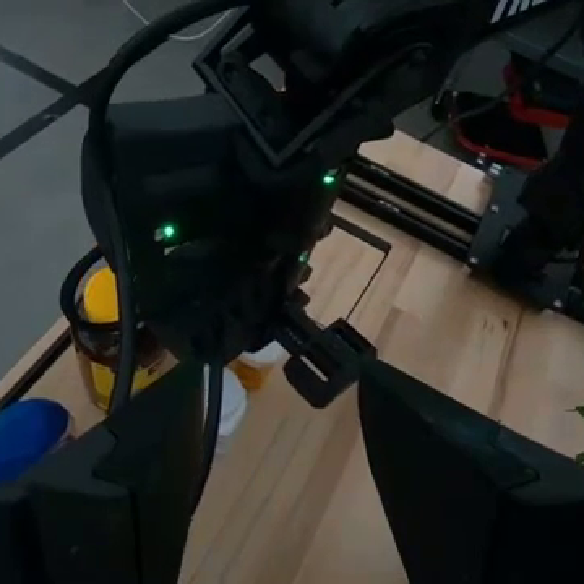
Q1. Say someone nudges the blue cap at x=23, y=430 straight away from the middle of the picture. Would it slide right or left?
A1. left

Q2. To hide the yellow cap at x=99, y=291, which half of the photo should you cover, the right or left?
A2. left

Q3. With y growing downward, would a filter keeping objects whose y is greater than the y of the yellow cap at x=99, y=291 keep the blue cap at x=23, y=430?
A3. yes

